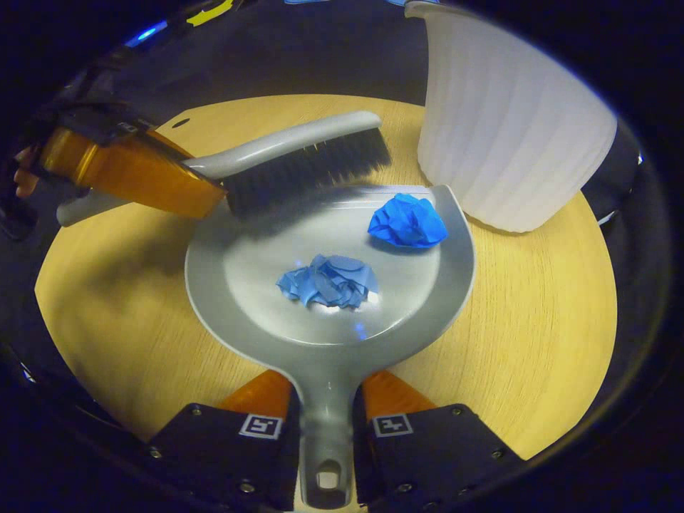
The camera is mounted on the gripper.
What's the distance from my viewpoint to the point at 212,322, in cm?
The depth is 12.5 cm.
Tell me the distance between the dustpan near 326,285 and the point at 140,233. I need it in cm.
Around 30.7 cm, point to point.
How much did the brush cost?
I can't tell the brush's price from the photo.
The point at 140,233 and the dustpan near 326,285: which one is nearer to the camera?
It looks like the dustpan near 326,285 is nearer.
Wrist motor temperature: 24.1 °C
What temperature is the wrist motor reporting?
The wrist motor is reporting 24.1 °C.
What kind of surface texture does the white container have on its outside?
Wavy vertical ridges
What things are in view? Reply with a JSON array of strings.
["dustpan", "brush", "crumpled blue paper", "crumpled blue paper", "white container", "wooden table", "orange and black grippers"]
